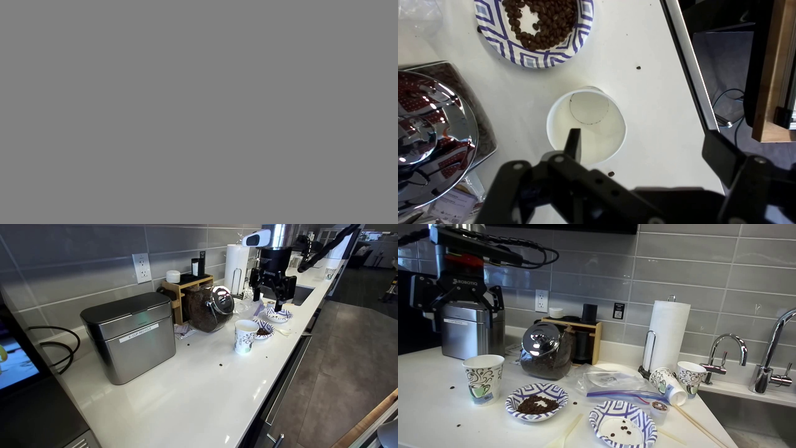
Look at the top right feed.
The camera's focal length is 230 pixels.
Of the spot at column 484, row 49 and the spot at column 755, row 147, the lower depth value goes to the spot at column 484, row 49.
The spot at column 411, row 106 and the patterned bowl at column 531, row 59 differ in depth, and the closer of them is the spot at column 411, row 106.
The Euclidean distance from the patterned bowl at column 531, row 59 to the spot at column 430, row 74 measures 11.5 cm.
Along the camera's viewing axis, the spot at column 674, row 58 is 34.1 cm out.
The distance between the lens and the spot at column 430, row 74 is 25.1 cm.
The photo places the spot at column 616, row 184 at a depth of 9.0 cm.
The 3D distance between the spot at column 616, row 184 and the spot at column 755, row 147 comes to 145.5 cm.
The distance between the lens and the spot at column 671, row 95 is 35.7 cm.
